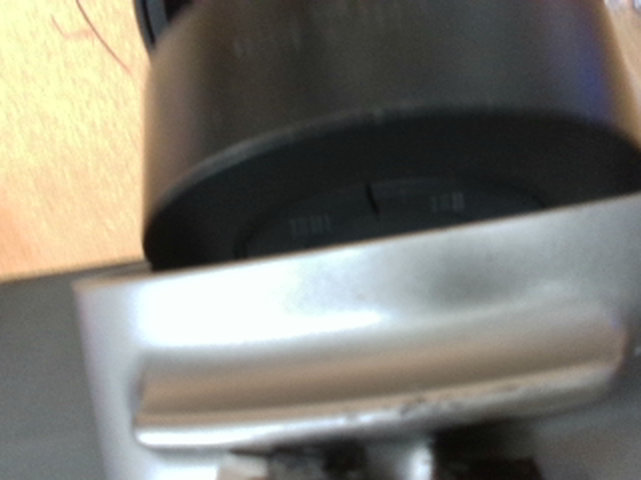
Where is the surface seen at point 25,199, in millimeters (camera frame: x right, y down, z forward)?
(-284, -37, 574)

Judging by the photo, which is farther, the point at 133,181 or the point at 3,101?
the point at 133,181

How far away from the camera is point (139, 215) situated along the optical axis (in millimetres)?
586

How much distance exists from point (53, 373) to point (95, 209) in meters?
0.153

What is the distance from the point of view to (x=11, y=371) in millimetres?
557

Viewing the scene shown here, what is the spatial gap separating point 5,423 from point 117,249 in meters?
0.186

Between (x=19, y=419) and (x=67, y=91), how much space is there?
275 mm

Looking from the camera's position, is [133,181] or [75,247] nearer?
[133,181]

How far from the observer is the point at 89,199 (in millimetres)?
572

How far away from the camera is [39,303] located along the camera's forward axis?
61.2cm

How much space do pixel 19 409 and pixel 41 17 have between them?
1.051 ft

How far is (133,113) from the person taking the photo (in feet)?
1.658

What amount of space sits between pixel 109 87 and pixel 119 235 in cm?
16.8

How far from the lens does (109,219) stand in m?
0.590

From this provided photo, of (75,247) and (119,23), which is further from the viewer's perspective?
(75,247)

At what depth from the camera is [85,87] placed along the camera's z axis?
0.489 meters

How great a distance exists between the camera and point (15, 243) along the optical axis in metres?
0.615

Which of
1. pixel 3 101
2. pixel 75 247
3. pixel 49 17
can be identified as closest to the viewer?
pixel 49 17

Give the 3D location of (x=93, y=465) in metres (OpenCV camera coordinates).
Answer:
(-0.181, 0.172, 0.469)

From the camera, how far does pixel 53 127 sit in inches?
20.32

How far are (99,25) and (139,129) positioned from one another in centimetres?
9.2

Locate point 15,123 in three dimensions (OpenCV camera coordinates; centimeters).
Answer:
(-26.3, -9.7, 51.4)

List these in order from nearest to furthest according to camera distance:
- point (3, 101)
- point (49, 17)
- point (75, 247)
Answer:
point (49, 17) < point (3, 101) < point (75, 247)
